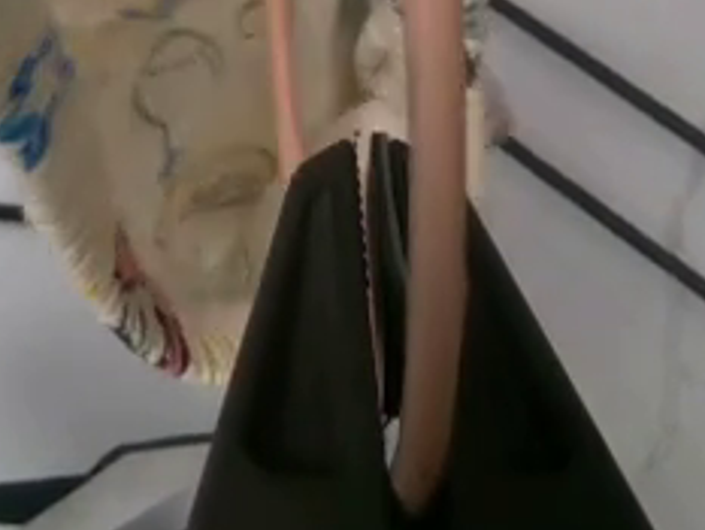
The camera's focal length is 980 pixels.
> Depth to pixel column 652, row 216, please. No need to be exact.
111 cm
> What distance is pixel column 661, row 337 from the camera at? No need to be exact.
107 cm
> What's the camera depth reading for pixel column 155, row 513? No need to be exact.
79 cm
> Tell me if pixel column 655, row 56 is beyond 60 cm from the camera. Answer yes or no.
yes
